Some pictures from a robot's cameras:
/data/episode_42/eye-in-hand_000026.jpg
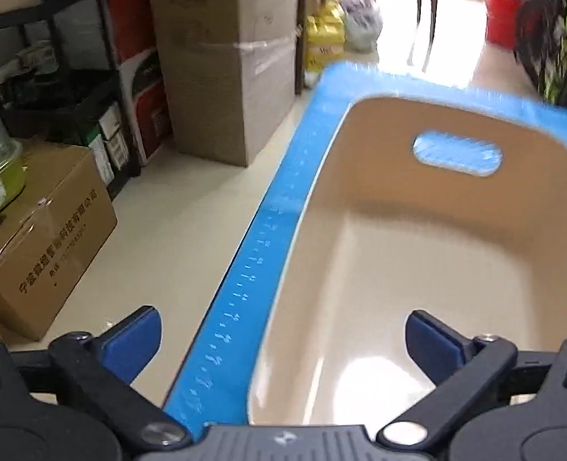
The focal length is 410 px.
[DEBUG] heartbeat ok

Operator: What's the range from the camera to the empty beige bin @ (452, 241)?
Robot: About 35.6cm.
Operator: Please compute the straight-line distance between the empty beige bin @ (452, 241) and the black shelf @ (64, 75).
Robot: About 82.8cm.
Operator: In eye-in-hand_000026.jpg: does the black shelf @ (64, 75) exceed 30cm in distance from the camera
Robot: Yes.
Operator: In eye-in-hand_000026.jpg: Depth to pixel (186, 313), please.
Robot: About 82.9cm.
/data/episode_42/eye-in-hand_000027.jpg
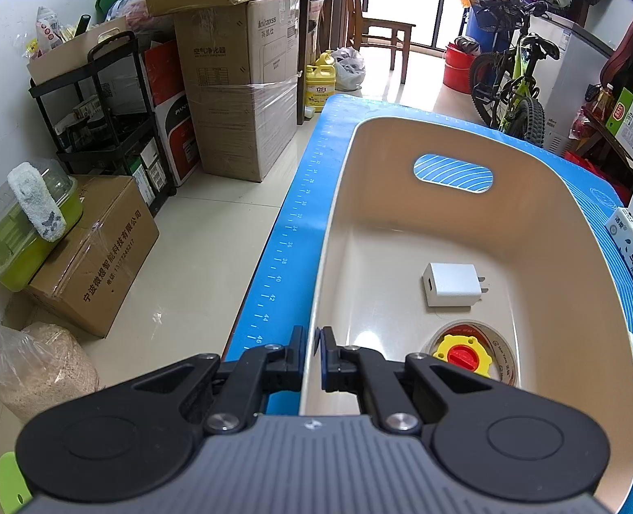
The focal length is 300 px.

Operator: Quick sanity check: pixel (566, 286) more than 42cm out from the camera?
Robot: No.
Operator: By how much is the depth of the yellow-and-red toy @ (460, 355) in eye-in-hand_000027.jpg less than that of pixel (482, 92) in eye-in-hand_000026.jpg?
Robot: 36.4cm.
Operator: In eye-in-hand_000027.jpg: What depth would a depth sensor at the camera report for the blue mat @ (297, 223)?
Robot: About 30.3cm.
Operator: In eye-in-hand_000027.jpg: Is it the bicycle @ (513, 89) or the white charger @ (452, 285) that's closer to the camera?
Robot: The white charger.
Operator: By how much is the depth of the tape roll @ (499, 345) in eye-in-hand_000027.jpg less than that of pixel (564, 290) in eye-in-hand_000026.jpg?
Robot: 3.7cm.
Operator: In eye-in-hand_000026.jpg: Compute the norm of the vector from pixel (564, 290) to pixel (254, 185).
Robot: About 91.2cm.
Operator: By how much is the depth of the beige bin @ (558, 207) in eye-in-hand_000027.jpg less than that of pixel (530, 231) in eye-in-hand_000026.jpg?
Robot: 11.9cm.
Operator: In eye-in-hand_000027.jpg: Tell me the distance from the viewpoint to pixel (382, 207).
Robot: About 28.5cm.
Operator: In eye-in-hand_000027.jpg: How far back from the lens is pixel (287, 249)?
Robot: About 28.3cm.
